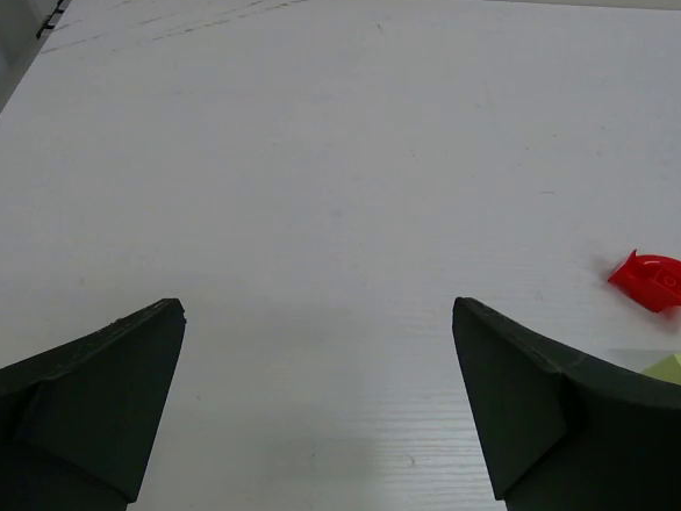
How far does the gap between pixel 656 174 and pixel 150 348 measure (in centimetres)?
35.8

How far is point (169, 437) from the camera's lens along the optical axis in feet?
0.673

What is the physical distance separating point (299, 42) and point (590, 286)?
0.997 feet

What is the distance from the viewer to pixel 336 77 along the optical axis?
37.1cm

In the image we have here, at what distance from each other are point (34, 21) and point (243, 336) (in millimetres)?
416

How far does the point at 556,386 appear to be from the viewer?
0.082 meters

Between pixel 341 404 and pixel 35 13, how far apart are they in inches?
18.92

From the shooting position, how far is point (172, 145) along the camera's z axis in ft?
1.025

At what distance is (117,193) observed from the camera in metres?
0.285

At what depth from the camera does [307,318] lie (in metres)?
0.244

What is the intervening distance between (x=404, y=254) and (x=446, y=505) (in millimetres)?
134

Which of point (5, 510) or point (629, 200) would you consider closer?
point (5, 510)

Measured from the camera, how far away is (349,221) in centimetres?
28.5

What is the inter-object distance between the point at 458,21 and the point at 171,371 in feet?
1.409

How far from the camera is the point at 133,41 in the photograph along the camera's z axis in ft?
1.258

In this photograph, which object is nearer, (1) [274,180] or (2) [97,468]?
(2) [97,468]

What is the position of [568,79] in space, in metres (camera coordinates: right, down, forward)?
(0.197, -0.152, 0.393)

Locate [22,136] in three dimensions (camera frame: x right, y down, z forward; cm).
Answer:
(-22.1, -8.3, 30.9)

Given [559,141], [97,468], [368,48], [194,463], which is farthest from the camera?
[368,48]

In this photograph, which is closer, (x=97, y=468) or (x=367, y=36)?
(x=97, y=468)

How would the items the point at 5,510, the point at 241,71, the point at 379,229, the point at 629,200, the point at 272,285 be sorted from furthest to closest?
the point at 241,71, the point at 629,200, the point at 379,229, the point at 272,285, the point at 5,510

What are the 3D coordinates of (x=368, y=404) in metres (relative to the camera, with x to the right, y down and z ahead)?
(0.014, 0.072, 0.220)

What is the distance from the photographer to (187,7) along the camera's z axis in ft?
1.380
